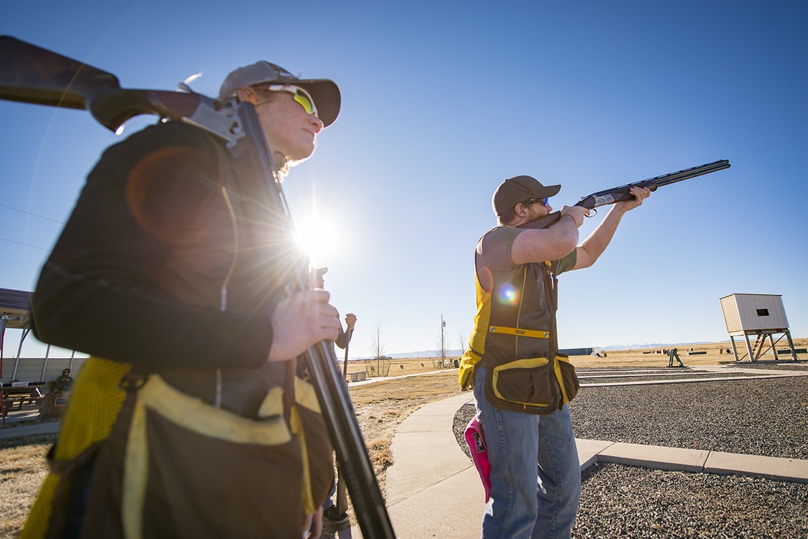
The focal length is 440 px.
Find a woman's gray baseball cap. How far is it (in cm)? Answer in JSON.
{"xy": [282, 76], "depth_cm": 104.6}
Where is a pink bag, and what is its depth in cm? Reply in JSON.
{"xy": [479, 452], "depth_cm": 138.6}
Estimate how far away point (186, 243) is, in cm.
76.3
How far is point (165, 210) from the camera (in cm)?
75.2
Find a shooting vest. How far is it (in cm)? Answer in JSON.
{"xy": [518, 333], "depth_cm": 142.6}
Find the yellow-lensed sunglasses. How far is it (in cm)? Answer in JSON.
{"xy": [295, 95], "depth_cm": 105.9}
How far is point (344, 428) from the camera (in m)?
0.851
